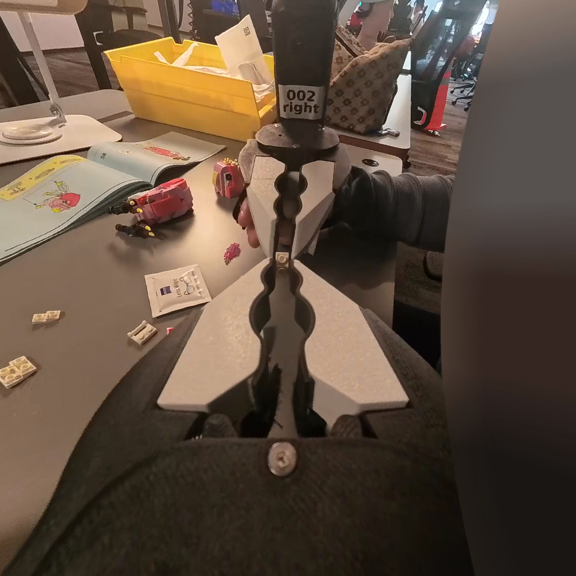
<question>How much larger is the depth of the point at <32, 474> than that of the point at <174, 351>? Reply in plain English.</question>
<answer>It's 59mm deeper.</answer>
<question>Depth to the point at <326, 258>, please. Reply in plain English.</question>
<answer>292mm, roughly.</answer>
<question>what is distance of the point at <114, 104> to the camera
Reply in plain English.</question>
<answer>I'd say 561mm.</answer>
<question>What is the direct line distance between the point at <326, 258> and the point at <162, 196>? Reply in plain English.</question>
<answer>I get 199mm.</answer>
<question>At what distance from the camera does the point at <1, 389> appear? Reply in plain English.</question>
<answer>I'd estimate 163mm.</answer>
